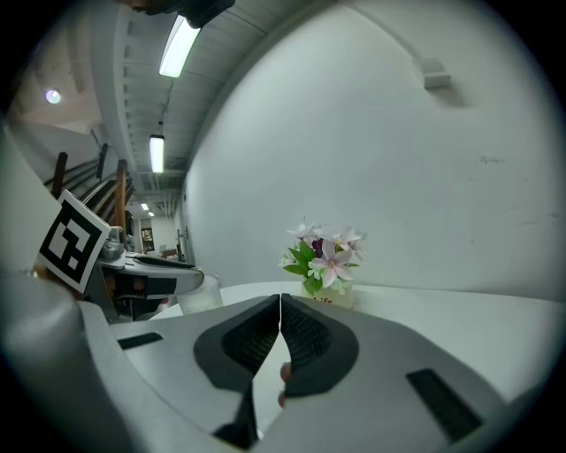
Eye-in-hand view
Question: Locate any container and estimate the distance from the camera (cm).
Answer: (201,296), 14 centimeters

